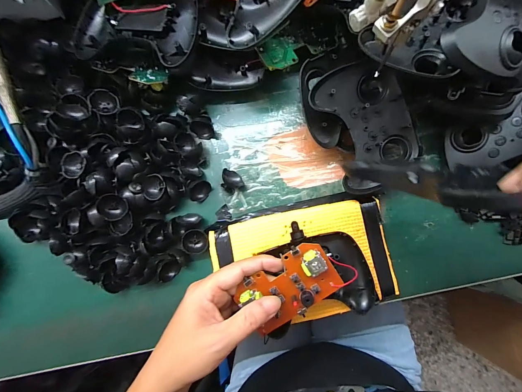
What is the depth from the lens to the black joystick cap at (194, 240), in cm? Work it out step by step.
Edge pixels: (181, 242), (208, 242)
Physical size across the line of sight ≈ 2.9 cm
Size in pixels = 208 − 181 = 27 px
Focal length ≈ 280 px
Distance from the camera = focal length × physical size / size in pixels = 280 × 2.9 / 27 = 30.1 cm
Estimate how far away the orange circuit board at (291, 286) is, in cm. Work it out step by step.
Edge pixels: (238, 306), (325, 252)
Physical size across the line of sight ≈ 9.1 cm
Size in pixels = √((325 − 238)² + (306 − 252)²) = 102 px
Distance from the camera = focal length × physical size / size in pixels = 280 × 9.1 / 102 = 25.0 cm
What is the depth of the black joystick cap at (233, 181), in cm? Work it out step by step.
Edge pixels: (232, 170), (232, 193)
Physical size across the line of sight ≈ 2.6 cm
Size in pixels = 193 − 170 = 23 px
Distance from the camera = focal length × physical size / size in pixels = 280 × 2.6 / 23 = 31.7 cm
